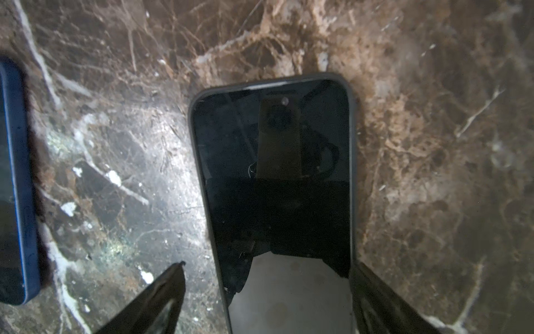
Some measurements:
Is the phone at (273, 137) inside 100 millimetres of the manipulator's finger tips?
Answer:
Yes
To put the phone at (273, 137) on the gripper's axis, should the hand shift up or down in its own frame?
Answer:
Up
